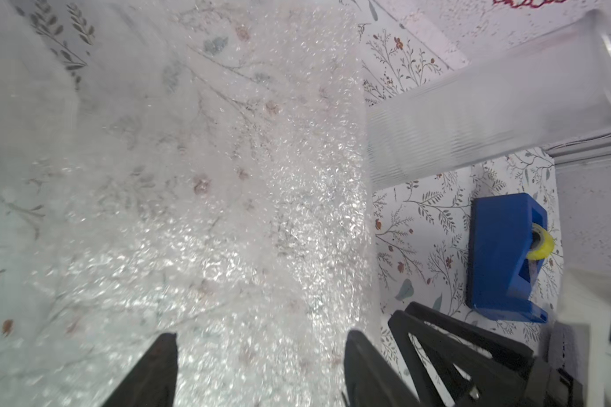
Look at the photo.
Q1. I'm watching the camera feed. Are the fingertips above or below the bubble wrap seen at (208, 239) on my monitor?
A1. Below

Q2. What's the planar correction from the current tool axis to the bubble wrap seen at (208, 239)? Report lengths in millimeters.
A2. Left 51 mm, down 60 mm

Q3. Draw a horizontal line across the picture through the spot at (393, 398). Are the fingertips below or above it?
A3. Above

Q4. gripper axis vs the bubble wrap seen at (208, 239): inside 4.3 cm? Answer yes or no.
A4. No

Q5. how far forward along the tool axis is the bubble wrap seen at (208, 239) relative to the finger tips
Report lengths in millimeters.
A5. Approx. 130 mm

